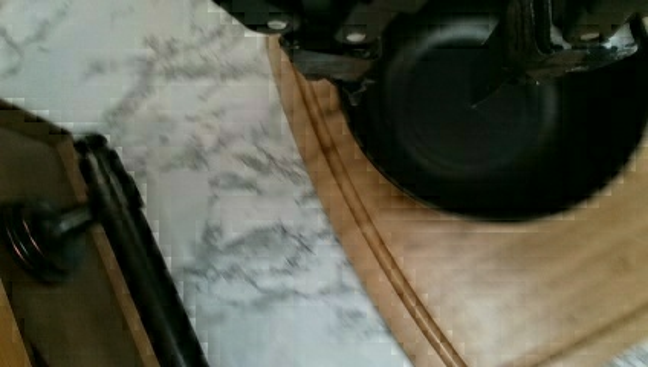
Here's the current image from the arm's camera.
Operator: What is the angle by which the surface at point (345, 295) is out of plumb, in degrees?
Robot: About 90°
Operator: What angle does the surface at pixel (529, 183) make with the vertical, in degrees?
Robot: About 34°
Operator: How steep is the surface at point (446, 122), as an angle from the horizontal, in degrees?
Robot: About 3°
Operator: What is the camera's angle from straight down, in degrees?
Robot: About 12°
